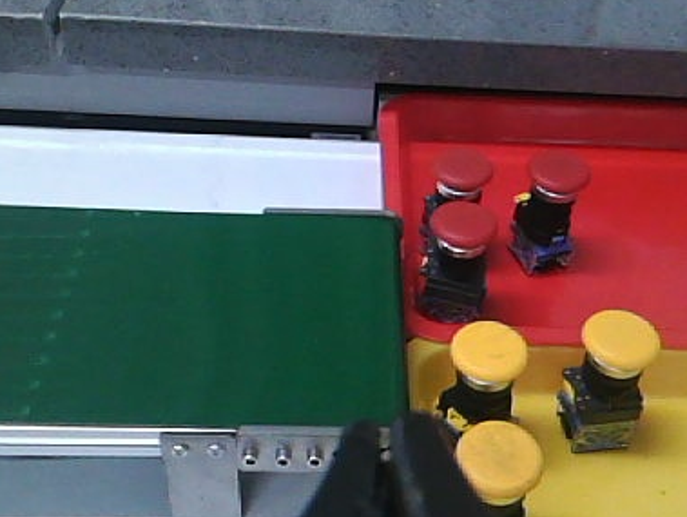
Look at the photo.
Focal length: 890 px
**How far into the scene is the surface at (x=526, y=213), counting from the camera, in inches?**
21.9in

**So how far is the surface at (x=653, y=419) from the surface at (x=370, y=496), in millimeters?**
436mm

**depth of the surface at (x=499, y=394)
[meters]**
0.429m

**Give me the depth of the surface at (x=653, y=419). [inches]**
19.2in

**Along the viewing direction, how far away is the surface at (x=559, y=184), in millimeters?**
523mm

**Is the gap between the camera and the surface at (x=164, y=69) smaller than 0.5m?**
nope

